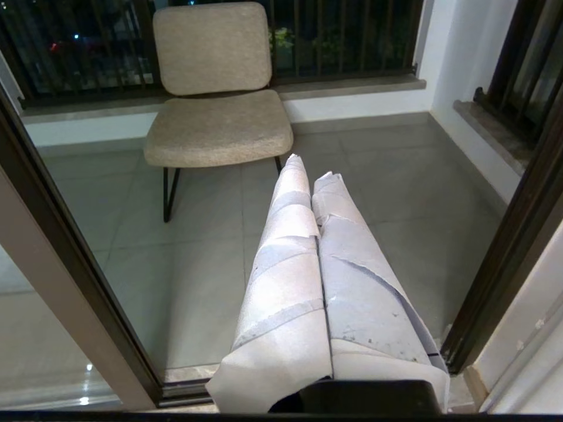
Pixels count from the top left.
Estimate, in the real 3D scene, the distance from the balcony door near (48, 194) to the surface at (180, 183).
It comes to 1.40 metres.
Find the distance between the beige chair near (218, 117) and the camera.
1.72 metres from the camera.
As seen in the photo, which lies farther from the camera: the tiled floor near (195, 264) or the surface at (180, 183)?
It would be the surface at (180, 183).
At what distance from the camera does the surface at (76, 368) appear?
Roughly 1.17 metres.
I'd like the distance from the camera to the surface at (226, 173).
It's 2.05 metres away.
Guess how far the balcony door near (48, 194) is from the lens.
Looks like 0.62 metres.
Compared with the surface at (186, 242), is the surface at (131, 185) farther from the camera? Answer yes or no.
yes
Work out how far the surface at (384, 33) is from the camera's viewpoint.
About 2.07 metres.
